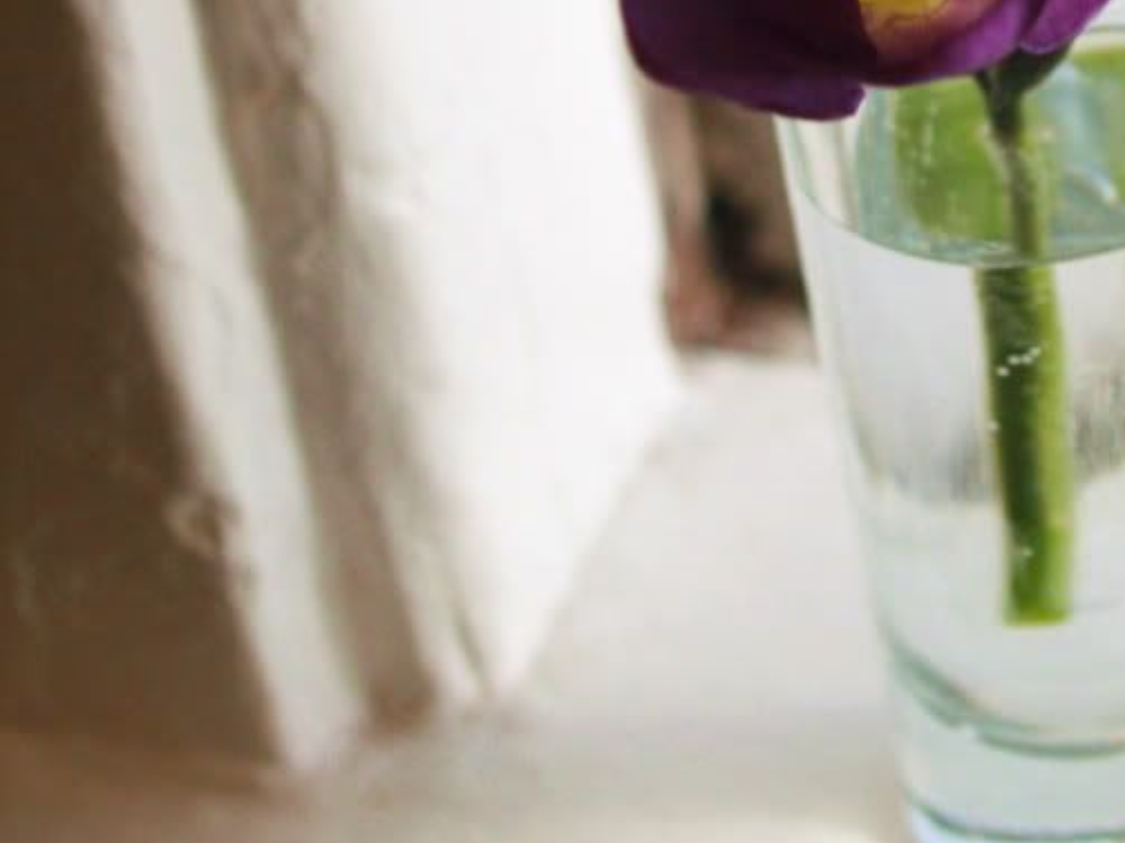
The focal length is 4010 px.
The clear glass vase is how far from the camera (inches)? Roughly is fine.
15 inches
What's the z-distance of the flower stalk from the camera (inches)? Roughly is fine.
15 inches
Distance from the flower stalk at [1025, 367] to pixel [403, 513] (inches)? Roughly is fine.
4 inches
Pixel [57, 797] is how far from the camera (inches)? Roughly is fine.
18 inches
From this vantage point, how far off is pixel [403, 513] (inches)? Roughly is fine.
17 inches
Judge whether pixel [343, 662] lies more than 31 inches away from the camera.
no
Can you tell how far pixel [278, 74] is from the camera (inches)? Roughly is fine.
16 inches
